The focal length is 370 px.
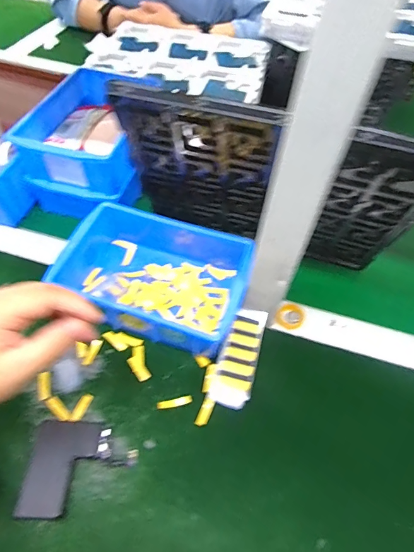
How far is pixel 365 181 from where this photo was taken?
32.3 cm

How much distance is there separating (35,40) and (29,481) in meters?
0.93

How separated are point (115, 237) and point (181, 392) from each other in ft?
0.73

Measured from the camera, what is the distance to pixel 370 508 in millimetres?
328

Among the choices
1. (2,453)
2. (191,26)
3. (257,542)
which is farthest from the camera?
(191,26)

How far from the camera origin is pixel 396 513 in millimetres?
326

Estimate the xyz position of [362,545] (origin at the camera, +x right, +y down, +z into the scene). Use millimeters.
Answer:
(132, 229, 314)

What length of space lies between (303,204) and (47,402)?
309 mm

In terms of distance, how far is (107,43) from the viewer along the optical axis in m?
0.72

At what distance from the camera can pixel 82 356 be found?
1.312 feet

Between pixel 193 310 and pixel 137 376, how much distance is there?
96 mm

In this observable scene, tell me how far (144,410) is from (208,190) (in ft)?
0.81

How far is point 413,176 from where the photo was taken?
0.30 meters

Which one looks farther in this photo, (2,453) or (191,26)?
(191,26)

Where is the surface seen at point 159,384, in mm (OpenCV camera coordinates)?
(-50, 114, 384)

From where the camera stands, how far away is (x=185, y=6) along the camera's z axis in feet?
2.73

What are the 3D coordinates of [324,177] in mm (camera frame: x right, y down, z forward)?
(83, -69, 259)

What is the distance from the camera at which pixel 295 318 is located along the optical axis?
1.425 ft

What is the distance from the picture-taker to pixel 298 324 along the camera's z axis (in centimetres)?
43.0

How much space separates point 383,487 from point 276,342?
162 millimetres

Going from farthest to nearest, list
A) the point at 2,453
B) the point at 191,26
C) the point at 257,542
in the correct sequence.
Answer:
the point at 191,26
the point at 2,453
the point at 257,542

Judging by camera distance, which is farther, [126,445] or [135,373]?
[135,373]
